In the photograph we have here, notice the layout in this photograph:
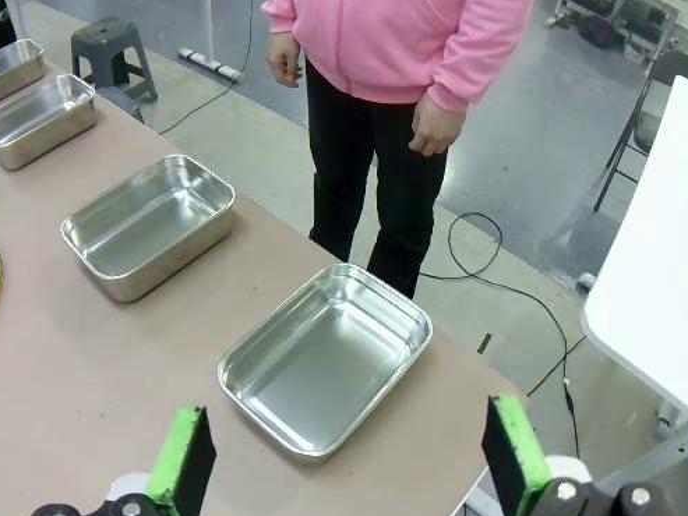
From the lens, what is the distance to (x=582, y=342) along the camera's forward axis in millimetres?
1623

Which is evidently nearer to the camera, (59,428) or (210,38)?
(59,428)

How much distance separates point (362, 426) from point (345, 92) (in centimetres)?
79.3

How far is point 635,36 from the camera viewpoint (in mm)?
3623

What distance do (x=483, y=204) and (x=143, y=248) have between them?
1704 mm

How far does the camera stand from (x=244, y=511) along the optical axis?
1.270 ft

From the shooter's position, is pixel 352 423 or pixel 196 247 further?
pixel 196 247

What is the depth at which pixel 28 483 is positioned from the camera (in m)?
0.37

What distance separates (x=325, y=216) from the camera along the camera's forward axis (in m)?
1.46

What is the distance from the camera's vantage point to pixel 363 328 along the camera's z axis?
52.0cm

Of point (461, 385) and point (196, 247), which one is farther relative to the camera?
point (196, 247)

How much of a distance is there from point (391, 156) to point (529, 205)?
1217mm

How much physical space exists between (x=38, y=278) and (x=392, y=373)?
1.381ft

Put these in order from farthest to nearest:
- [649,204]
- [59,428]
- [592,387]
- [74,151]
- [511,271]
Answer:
1. [511,271]
2. [592,387]
3. [649,204]
4. [74,151]
5. [59,428]

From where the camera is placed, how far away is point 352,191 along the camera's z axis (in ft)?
4.52

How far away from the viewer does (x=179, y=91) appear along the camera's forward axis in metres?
2.40

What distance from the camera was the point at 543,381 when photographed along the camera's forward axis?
1.51 m

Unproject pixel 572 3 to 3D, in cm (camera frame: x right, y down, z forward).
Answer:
(206.3, -228.5, 379.3)

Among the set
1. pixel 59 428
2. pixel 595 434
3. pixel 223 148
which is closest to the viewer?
pixel 59 428

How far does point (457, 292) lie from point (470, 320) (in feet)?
0.40

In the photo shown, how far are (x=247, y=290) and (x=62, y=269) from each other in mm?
229

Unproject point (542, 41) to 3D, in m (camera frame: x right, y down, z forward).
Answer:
(1.490, -1.626, 3.335)

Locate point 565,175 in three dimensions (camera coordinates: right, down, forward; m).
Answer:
(1.070, -0.404, 2.249)
